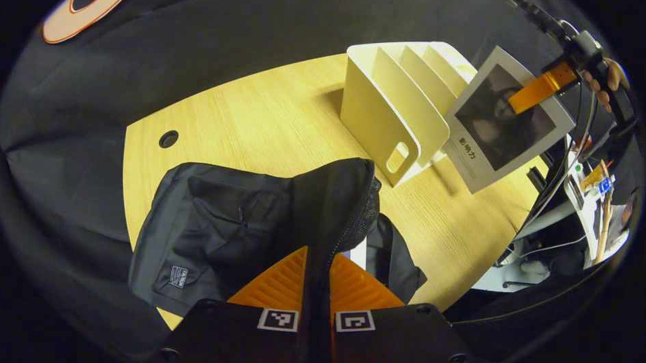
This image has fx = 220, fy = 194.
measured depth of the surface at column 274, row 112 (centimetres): 48.6
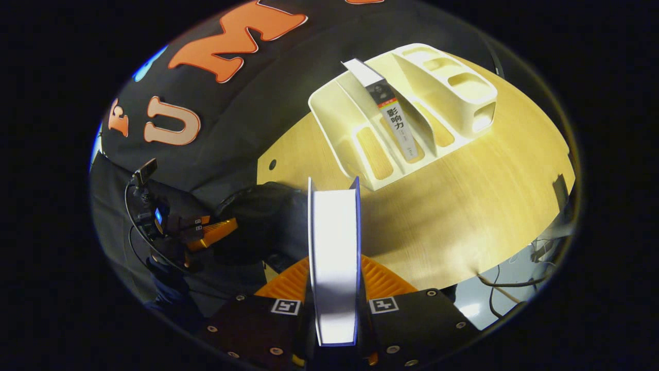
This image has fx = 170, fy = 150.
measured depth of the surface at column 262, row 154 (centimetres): 81.1
